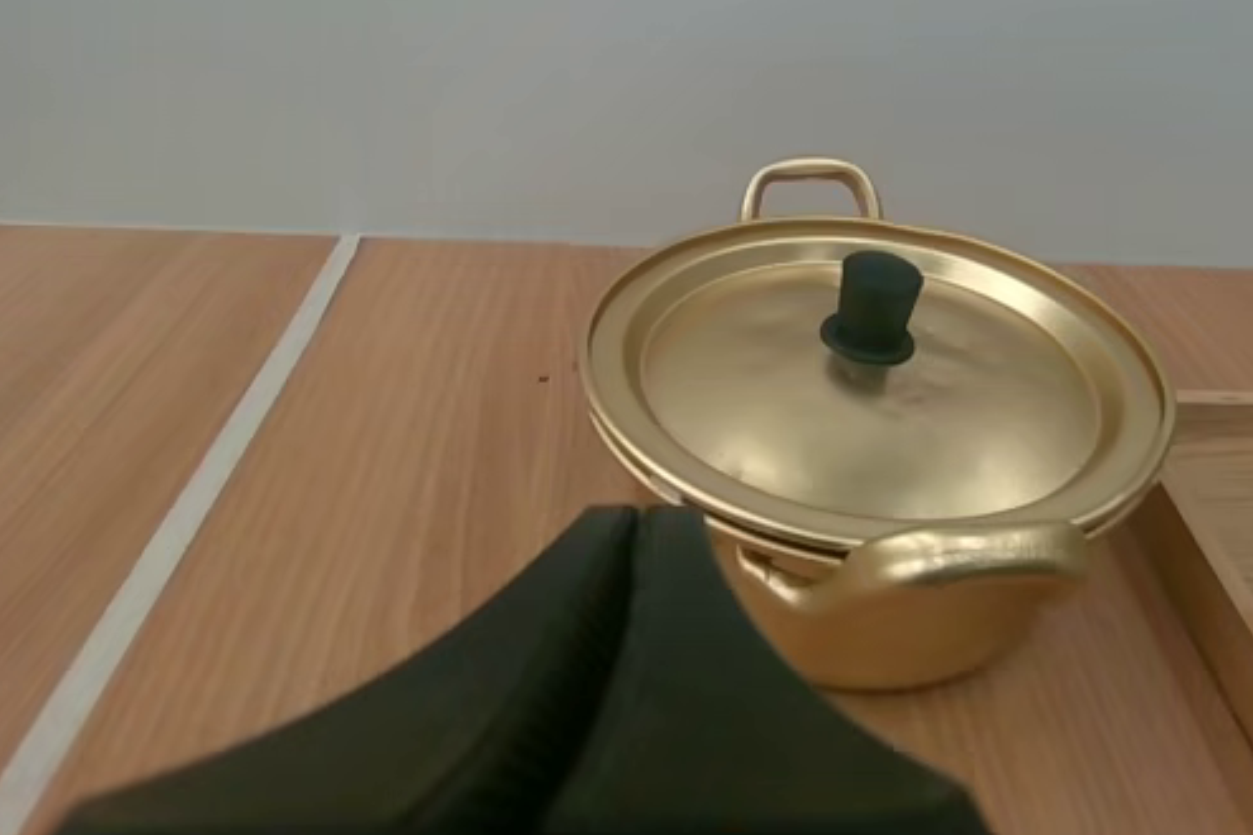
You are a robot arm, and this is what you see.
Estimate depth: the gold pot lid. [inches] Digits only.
10.5
